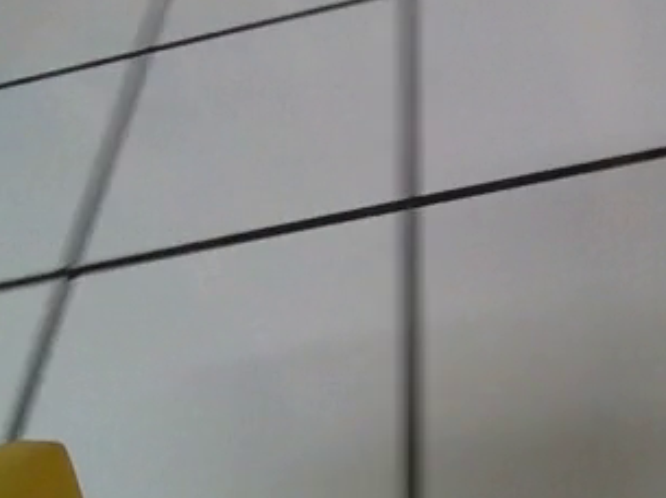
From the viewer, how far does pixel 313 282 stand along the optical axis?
0.224 metres

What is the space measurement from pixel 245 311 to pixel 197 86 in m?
0.102

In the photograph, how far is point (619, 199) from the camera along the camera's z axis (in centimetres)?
20.5

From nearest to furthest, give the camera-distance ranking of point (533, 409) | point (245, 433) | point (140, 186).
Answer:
point (533, 409), point (245, 433), point (140, 186)

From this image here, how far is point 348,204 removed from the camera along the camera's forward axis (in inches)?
9.34

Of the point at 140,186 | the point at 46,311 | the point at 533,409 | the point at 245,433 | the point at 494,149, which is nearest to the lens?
the point at 533,409

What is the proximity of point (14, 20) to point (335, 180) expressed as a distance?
198 mm

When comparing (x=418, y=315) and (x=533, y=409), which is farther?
(x=418, y=315)

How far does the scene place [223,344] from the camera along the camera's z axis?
0.222 metres

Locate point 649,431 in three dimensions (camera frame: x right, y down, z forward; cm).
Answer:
(6.3, 3.6, 16.7)

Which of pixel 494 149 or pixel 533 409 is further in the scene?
pixel 494 149

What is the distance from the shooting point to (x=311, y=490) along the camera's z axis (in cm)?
18.8

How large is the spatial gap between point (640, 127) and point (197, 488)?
0.453 feet

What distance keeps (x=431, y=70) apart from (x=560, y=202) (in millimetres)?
71

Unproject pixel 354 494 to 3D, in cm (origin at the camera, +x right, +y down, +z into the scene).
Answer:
(0.5, 5.0, 18.4)

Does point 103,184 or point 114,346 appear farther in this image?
point 103,184

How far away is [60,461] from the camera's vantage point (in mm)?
100

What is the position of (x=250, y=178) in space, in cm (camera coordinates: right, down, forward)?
(-2.3, -2.1, 25.8)

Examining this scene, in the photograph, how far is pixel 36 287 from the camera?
0.851 feet

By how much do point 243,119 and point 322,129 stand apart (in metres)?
0.030

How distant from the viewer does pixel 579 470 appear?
0.168 metres

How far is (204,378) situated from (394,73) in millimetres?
110

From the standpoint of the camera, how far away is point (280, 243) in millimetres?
237
